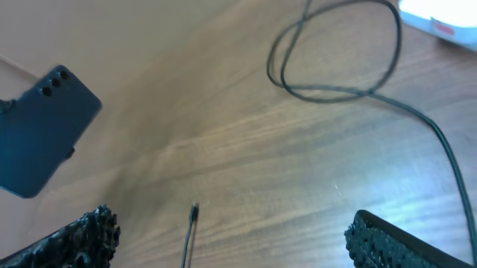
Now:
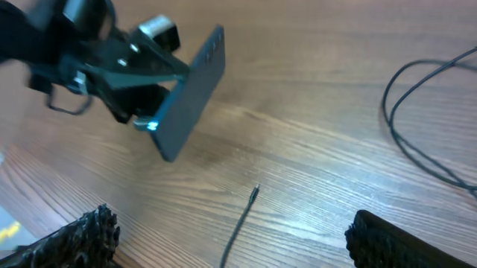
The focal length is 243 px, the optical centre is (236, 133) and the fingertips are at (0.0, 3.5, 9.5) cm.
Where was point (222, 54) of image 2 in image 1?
[78, 87]
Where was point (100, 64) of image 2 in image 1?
out of view
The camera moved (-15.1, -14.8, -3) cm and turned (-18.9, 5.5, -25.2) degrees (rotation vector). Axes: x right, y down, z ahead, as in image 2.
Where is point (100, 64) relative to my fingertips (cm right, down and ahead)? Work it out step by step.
Match in image 1: out of view, so can't triangulate
Depth ≈ 22.1 cm
Right of the camera = (x − centre x) × depth / focal length = (100 − 236) × 22.1 / 243 = -12.4 cm
Down from the camera = (y − centre y) × depth / focal length = (64 − 133) × 22.1 / 243 = -6.3 cm
From the fingertips = (right, down, depth) − fingertips = (-12.4, -6.3, 22.1) − (0.0, 3.5, 9.5) = (-12.4, -9.8, 12.6) cm
Is that point where the fingertips would close? no
